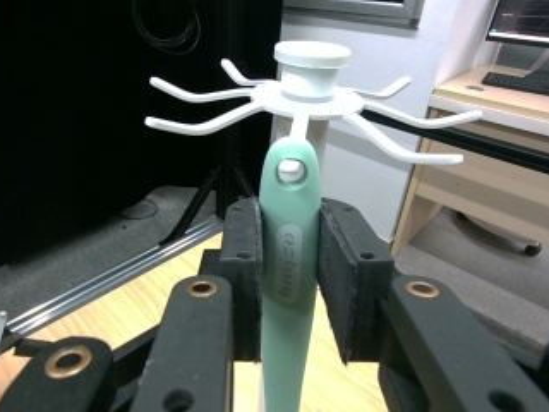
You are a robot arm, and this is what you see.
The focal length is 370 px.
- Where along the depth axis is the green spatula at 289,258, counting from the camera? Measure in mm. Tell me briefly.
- In this image, the depth of the green spatula at 289,258 is roughly 109 mm.
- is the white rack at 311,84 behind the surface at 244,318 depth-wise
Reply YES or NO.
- YES
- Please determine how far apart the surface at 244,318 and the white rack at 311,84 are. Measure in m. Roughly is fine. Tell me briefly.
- The 3D distance between the surface at 244,318 and the white rack at 311,84 comes to 0.08 m.
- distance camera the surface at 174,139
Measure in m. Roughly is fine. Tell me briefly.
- In this image, the depth of the surface at 174,139 is roughly 1.78 m.
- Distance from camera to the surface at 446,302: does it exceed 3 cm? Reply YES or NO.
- YES
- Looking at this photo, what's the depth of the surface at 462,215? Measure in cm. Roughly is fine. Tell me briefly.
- The range from the camera to the surface at 462,215 is 207 cm.
